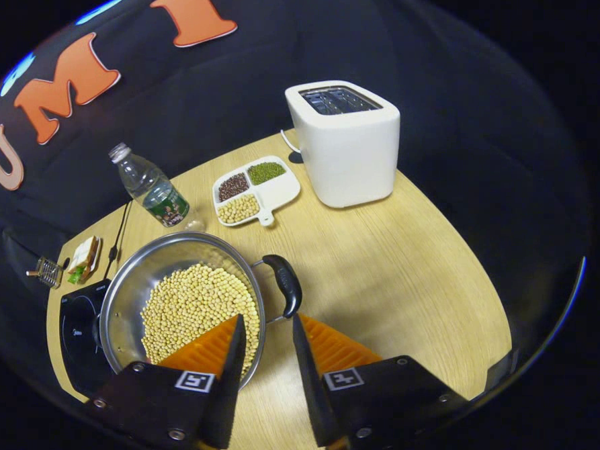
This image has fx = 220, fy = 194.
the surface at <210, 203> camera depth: 0.393 meters
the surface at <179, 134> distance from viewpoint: 0.474 meters
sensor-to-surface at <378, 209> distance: 0.305 meters
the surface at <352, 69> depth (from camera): 0.443 meters
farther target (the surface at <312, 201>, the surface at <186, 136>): The surface at <186, 136>
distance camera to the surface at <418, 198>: 0.303 meters
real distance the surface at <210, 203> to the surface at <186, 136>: 0.284 meters
